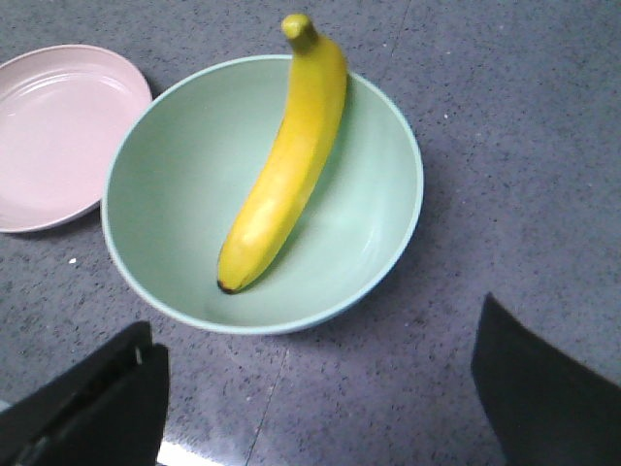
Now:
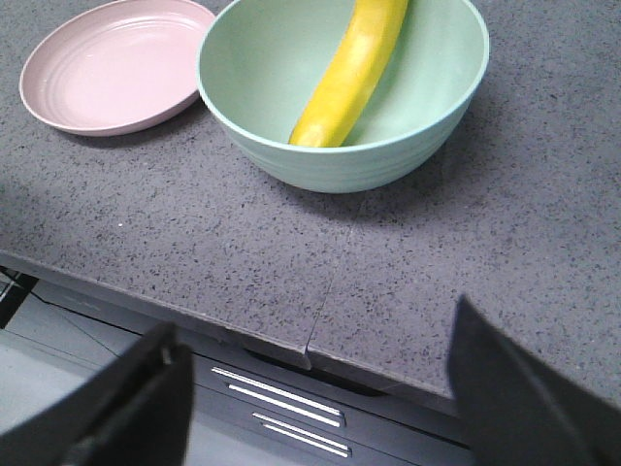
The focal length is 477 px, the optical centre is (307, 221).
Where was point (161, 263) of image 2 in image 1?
hidden
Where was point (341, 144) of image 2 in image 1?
[277, 254]
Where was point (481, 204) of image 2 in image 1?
[422, 322]
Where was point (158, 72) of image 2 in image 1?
[86, 141]
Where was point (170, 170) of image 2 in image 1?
[98, 269]
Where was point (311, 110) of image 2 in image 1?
[242, 226]
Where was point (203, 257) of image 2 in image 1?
hidden
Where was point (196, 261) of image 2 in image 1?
hidden
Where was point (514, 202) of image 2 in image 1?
[456, 320]
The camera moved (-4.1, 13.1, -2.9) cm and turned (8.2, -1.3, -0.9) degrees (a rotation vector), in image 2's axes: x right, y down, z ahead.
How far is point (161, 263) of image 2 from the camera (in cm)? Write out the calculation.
Same point in image 1: hidden, so can't triangulate
Depth by eye ~ 35.2 cm
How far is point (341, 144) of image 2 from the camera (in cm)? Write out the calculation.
Same point in image 1: (277, 254)
Lens distortion: small
With the camera's turn undone = (277, 254) rotated by (-8.2, 1.3, 0.9) degrees = (286, 323)
Disparity in y = 323 - 144 = 179 px
Pixels from centre = 323 - 221 = 102 px
Depth = (focal length * move down - pixels from centre * move ahead) / disparity = (477 * 13.1 - 102 * (-2.9)) / 179 = (6248.7 - (-295.8)) / 179 = 6544.5 / 179 = 36.6 cm
